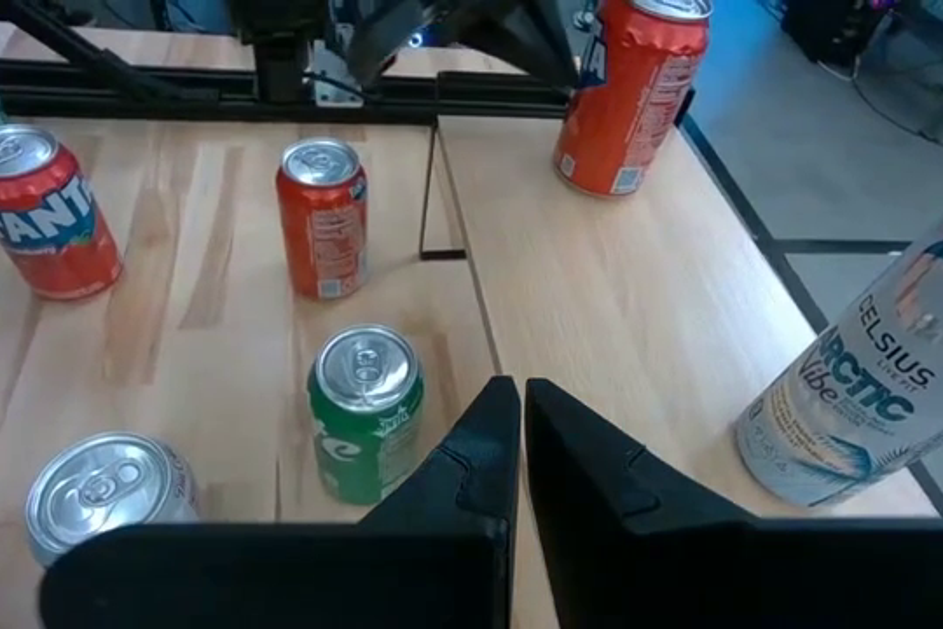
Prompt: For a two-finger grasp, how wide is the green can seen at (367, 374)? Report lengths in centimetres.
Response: Just about 5.6 centimetres.

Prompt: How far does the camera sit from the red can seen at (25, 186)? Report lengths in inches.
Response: About 14.1 inches from the camera.

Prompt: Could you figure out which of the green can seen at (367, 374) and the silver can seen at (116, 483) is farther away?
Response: The green can, it's more distant.

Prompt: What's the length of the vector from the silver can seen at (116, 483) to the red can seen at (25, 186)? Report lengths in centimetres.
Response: Somewhere around 23.2 centimetres.

